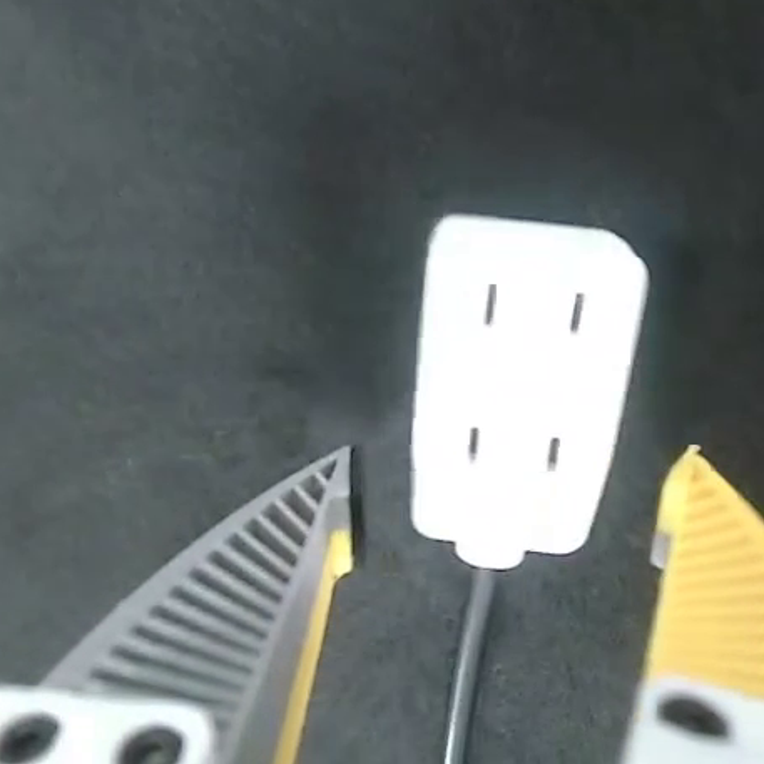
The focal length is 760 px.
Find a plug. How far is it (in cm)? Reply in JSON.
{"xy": [534, 305], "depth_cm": 10.3}
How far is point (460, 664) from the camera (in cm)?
14.6
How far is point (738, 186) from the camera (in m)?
0.12
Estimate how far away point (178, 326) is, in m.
0.13
